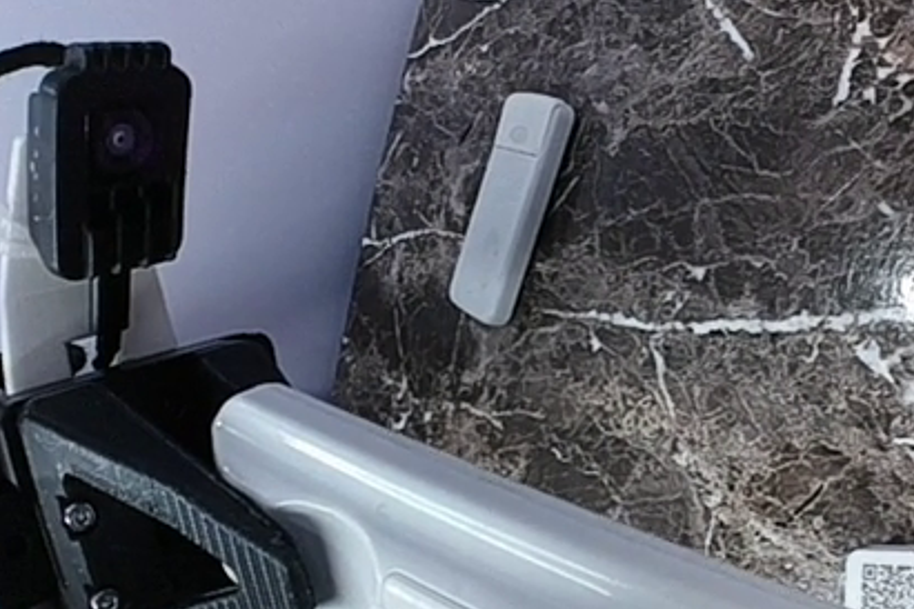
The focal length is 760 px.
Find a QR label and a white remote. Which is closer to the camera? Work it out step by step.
QR label: at (899, 592), depth ~ 21.6 cm
White remote: at (534, 127), depth ~ 40.8 cm
Comparison: 21.6 < 40.8
Closer to the camera: QR label
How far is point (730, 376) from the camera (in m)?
0.309
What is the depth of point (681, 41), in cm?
34.5
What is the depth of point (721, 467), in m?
0.309
